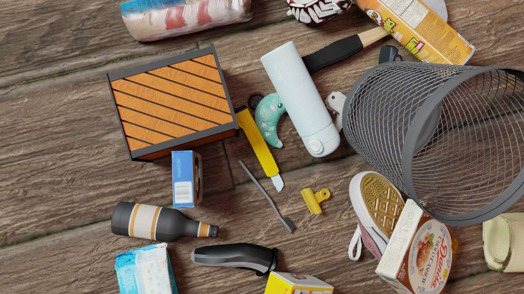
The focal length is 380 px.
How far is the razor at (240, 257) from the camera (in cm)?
68.0
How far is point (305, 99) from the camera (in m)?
0.64
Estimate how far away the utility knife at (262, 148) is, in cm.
69.9
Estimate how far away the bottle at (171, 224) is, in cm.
67.0
